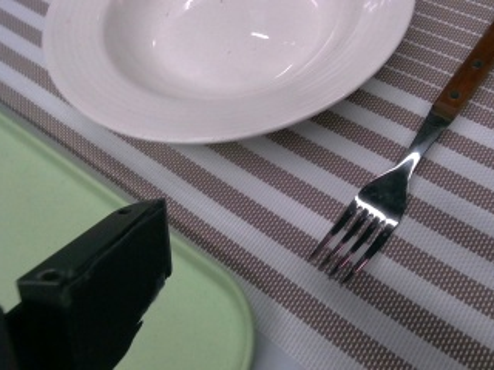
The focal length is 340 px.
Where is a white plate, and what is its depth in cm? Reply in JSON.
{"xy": [184, 71], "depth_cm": 20.3}
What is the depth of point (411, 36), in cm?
21.0
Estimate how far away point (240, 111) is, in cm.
16.0
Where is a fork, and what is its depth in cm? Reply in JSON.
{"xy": [368, 221], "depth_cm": 16.0}
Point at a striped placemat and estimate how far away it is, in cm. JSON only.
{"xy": [425, 313], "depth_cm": 14.2}
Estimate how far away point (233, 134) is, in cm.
14.6
